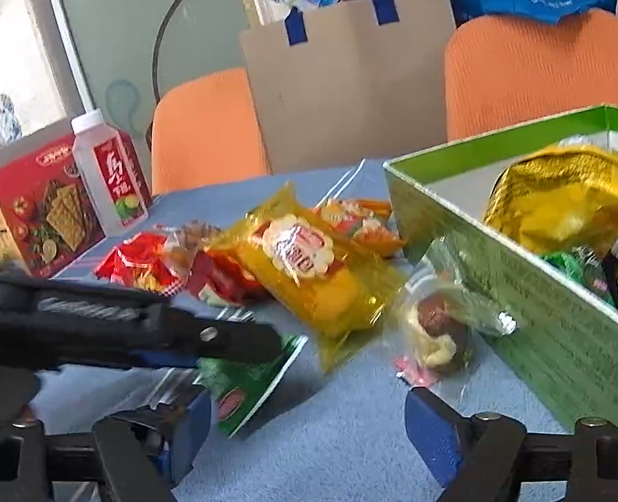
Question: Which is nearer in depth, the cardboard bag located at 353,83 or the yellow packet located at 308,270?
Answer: the yellow packet

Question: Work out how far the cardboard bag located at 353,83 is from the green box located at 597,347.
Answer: approximately 790 millimetres

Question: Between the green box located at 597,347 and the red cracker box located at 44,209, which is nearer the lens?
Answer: the green box

